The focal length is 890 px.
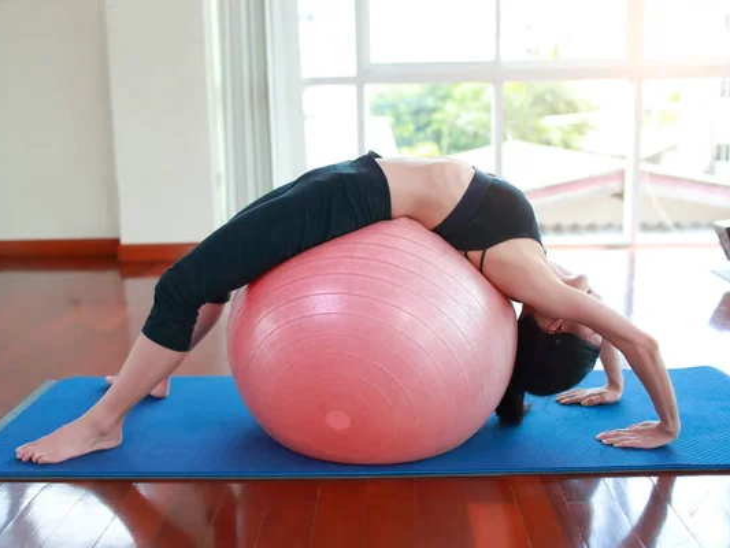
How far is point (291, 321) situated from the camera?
2.15 meters

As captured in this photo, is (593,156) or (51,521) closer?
(51,521)

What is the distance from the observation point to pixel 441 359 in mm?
2130

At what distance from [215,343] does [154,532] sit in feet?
5.55

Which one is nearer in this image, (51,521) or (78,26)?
(51,521)

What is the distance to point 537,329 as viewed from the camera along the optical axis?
2.35 metres

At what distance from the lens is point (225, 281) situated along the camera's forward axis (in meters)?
2.22

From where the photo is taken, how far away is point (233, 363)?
2.32 m

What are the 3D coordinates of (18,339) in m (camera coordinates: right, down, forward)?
(-1.44, 0.27, 3.69)

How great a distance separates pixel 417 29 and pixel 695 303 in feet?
8.48

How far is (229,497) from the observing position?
2119mm

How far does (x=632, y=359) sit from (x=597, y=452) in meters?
0.28

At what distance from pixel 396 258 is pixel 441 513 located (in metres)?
0.61

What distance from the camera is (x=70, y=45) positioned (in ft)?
18.3

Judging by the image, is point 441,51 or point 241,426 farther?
point 441,51

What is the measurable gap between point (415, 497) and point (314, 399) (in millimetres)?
333

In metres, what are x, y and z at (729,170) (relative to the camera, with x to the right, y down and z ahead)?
(2.35, -0.67, 5.79)

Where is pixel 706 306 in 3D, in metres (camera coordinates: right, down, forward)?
(1.54, 0.15, 4.07)

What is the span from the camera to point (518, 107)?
575 centimetres

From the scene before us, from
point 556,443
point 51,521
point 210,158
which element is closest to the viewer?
point 51,521

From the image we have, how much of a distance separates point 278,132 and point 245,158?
277 mm

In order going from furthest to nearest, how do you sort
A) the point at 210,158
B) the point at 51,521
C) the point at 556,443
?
the point at 210,158
the point at 556,443
the point at 51,521

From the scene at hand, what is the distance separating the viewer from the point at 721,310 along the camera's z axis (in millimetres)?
3980
